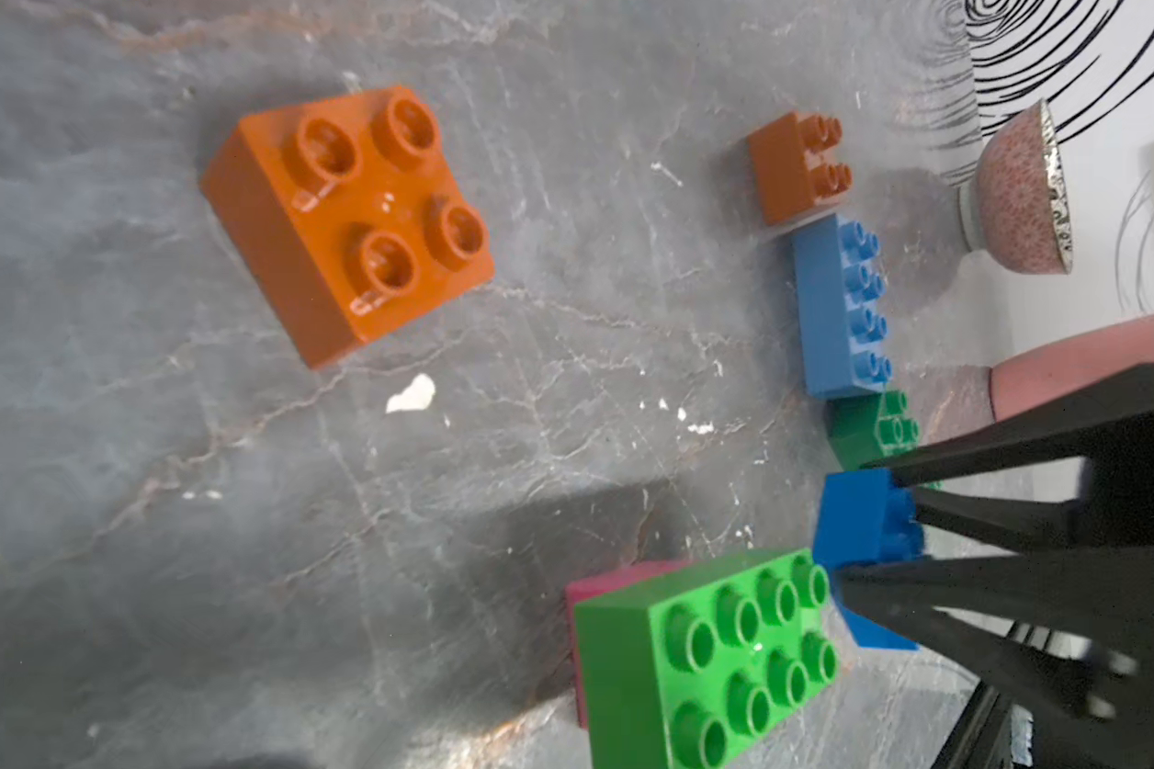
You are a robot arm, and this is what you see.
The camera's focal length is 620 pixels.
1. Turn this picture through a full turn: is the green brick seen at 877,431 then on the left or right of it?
right
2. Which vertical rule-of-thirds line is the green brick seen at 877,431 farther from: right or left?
left
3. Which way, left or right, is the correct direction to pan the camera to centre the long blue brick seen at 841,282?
right
